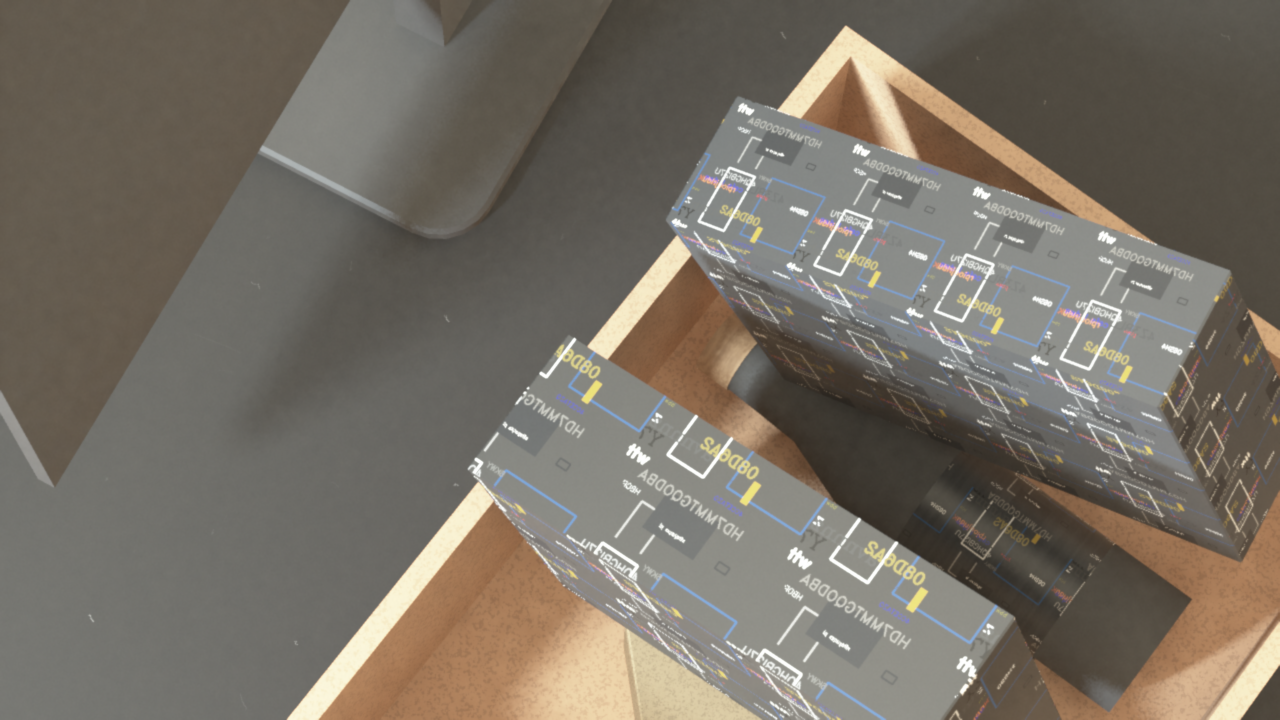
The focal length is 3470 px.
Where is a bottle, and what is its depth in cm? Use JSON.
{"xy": [970, 525], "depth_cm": 146.0}
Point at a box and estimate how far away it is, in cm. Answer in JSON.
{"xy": [992, 323], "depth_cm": 129.6}
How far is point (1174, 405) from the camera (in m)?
1.268
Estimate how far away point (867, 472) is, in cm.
147.1
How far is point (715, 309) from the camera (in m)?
1.549
